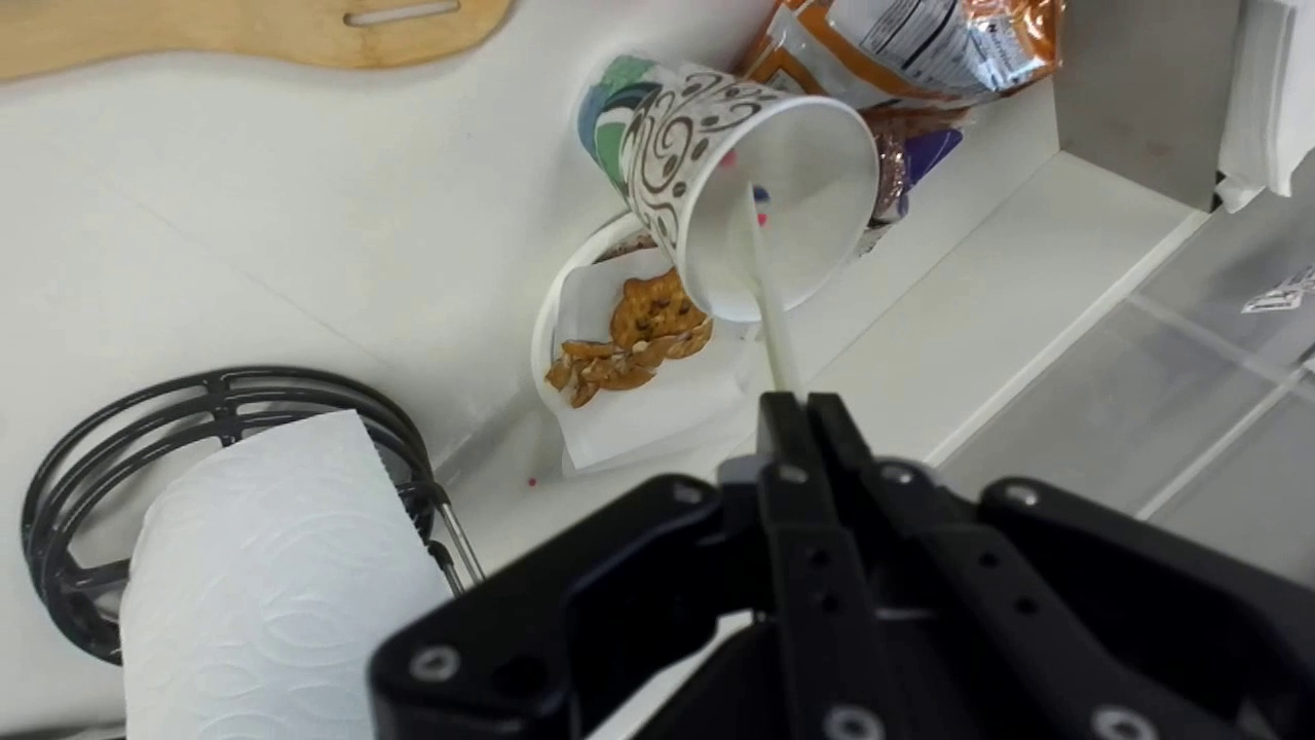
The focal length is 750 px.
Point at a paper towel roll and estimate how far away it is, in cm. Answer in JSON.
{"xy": [278, 577], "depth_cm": 25.6}
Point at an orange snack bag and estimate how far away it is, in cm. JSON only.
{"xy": [913, 47], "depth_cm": 32.4}
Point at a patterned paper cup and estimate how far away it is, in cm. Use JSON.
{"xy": [669, 153], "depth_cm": 26.2}
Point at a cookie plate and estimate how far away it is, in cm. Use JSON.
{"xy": [547, 328], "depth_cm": 37.4}
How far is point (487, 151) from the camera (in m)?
0.319
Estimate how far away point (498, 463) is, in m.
0.432
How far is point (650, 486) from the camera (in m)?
0.123
